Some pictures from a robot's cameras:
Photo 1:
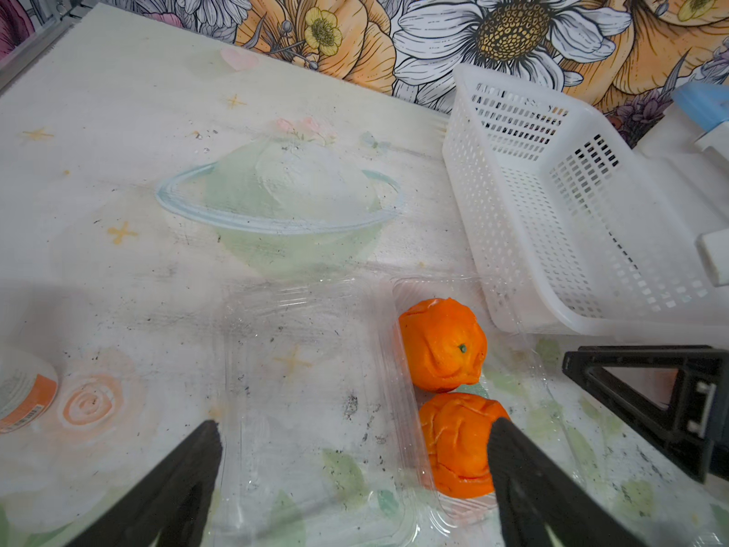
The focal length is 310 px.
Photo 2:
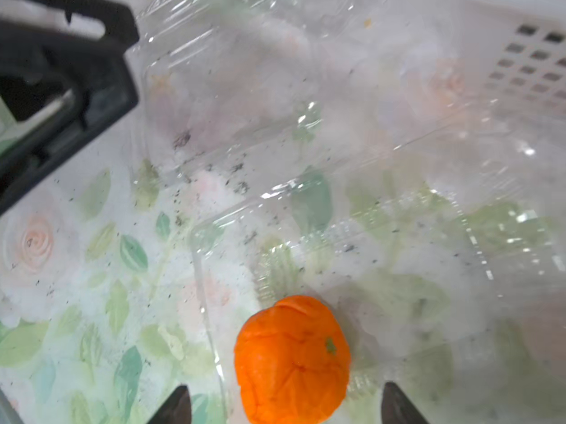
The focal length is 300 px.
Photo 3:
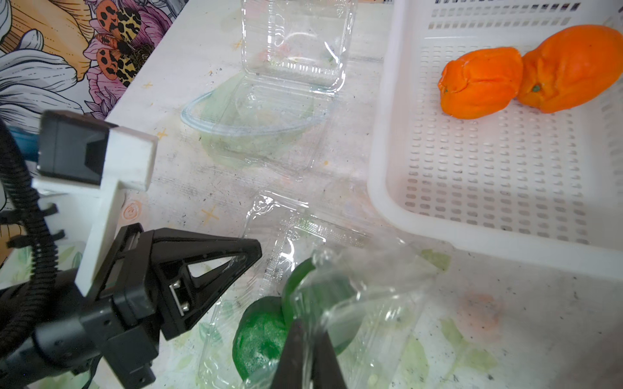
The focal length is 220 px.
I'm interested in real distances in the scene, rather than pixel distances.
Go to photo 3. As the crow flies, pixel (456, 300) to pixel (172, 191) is 38.6 centimeters.
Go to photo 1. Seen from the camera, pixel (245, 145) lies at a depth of 35.1 centimeters.
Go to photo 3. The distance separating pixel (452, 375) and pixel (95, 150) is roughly 31.8 centimeters.
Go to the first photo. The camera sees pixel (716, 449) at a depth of 17.8 centimeters.
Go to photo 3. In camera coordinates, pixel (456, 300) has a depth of 22.1 centimeters.
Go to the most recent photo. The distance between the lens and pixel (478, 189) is 24.6 centimeters.
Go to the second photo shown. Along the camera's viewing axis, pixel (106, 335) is 22.9 centimeters out.
